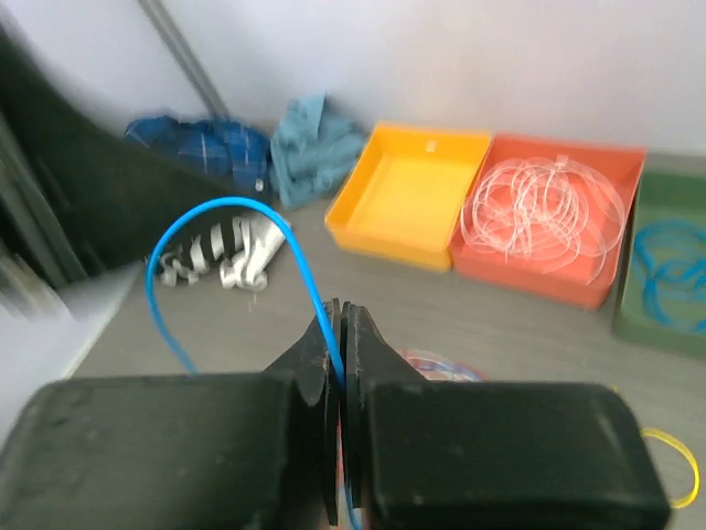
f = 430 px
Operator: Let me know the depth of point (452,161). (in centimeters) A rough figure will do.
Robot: That's 67 cm.
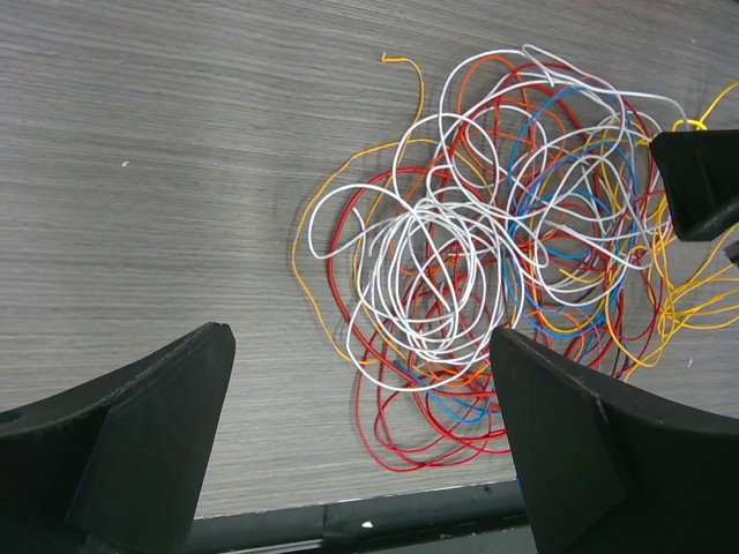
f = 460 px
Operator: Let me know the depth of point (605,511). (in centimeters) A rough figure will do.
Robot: That's 8 cm.
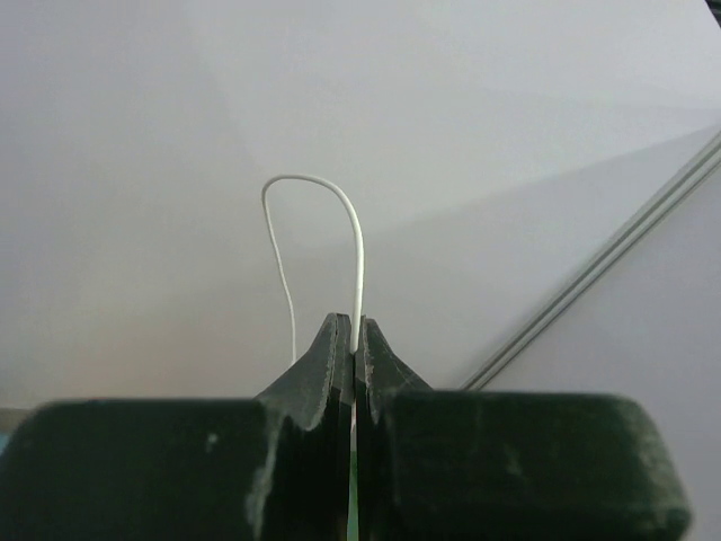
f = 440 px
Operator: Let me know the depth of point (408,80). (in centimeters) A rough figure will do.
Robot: That's 51 cm.
